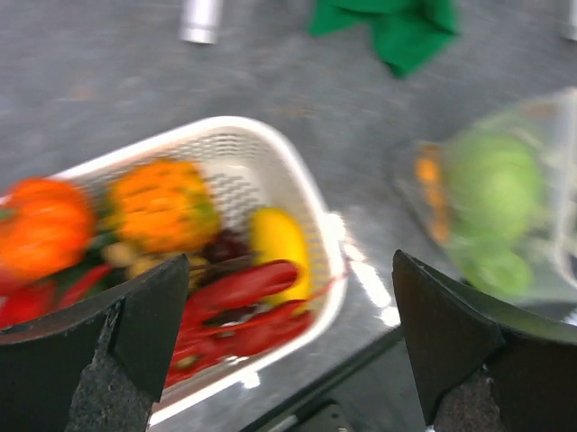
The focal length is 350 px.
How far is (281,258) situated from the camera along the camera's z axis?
0.367m

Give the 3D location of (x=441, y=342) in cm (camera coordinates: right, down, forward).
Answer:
(4.2, 3.6, 10.0)

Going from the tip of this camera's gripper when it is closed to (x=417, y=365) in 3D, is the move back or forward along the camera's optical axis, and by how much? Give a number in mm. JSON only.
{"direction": "back", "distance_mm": 30}

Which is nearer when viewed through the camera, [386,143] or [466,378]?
[466,378]

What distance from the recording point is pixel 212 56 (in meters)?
0.435

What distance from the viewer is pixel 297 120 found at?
44.6cm

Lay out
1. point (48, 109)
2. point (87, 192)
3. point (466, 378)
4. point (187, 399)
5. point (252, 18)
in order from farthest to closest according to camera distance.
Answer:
point (252, 18) → point (48, 109) → point (87, 192) → point (187, 399) → point (466, 378)

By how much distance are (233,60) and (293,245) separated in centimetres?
24.6

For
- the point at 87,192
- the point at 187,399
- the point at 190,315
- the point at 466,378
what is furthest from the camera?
the point at 87,192

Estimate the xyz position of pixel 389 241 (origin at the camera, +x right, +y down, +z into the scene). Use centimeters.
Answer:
(12.4, 3.1, 45.4)

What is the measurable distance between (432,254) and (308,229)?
19.1 centimetres

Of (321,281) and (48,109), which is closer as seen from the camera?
(321,281)

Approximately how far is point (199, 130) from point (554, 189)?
352 millimetres

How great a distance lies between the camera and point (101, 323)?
0.267ft

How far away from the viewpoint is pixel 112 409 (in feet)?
0.282

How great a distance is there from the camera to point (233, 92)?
43.6 centimetres

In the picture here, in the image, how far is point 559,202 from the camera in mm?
345

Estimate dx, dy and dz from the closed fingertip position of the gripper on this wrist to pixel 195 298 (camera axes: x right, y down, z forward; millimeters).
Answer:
(-79, 48, 139)

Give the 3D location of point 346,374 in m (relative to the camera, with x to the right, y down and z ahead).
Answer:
(0.065, 0.194, 0.433)

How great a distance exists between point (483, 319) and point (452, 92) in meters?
0.482

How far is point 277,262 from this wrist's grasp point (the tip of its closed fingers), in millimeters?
151

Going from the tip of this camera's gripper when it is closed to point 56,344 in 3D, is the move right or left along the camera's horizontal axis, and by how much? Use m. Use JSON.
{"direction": "left", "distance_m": 0.043}

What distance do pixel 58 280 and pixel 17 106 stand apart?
0.239m

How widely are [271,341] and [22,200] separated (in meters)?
0.231

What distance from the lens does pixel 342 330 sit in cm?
43.5

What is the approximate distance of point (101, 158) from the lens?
32.5 centimetres

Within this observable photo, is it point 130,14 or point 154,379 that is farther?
point 130,14
